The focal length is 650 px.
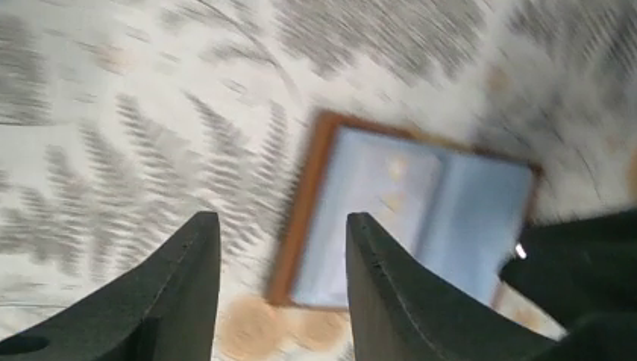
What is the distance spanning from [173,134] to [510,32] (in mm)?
197

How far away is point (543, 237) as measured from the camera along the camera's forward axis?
370 mm

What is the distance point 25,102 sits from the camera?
0.872ft

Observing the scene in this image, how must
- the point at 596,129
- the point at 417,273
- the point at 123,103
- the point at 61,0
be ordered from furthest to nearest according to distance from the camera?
the point at 596,129, the point at 123,103, the point at 61,0, the point at 417,273

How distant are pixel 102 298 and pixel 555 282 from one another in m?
0.271

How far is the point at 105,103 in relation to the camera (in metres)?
0.280

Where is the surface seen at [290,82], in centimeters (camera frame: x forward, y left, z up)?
(31.5, 1.4, 4.8)

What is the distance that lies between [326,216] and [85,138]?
0.129 m

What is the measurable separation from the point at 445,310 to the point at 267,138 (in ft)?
0.779

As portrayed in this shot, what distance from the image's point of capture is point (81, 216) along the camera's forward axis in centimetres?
29.0

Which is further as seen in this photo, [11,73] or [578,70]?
[578,70]

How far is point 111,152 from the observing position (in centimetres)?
28.8

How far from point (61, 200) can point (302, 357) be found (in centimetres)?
16.0

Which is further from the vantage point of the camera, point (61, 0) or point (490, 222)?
point (490, 222)

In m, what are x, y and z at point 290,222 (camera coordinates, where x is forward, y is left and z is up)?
(0.337, 0.015, -0.021)

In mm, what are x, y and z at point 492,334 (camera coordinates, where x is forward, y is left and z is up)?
(78, -20, -18)

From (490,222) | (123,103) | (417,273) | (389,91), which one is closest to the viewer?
(417,273)

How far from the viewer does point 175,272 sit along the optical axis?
102mm

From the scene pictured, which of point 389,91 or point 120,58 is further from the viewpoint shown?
point 389,91

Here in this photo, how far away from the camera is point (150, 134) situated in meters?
0.293

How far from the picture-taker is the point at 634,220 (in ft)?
1.141

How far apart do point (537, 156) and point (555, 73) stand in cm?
5.1

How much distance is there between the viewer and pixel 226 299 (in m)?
0.335
